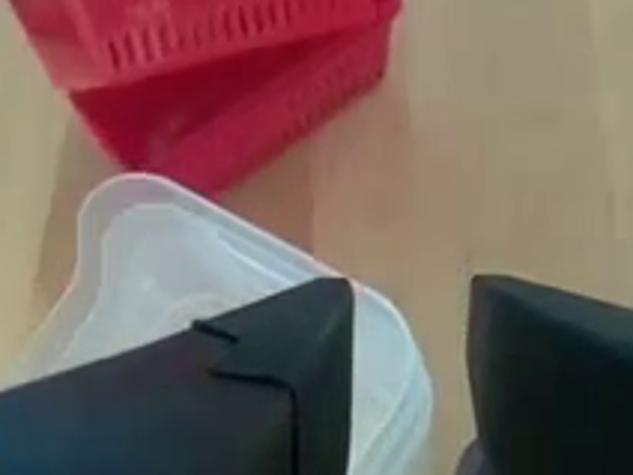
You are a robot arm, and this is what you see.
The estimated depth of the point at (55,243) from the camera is 0.495m.
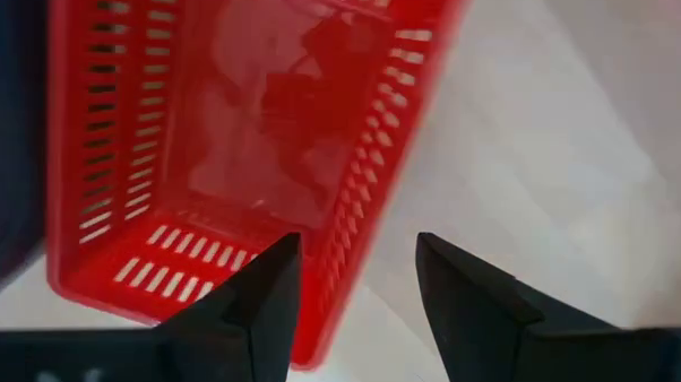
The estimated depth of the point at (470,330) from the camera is 0.083m.
